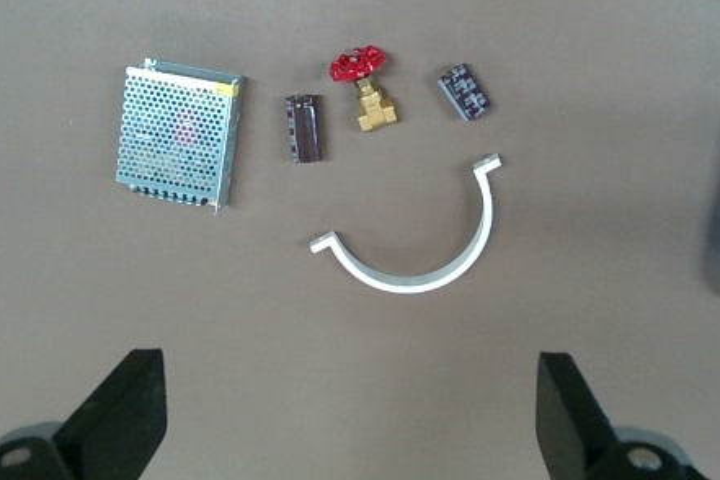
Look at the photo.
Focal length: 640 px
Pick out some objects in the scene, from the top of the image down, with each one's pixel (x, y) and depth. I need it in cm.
1. brass valve: [356, 66]; 56.5 cm
2. black capacitor: [459, 85]; 57.8 cm
3. black capacitor: [304, 111]; 58.9 cm
4. metal power supply: [178, 128]; 58.5 cm
5. white curved handle: [443, 276]; 61.3 cm

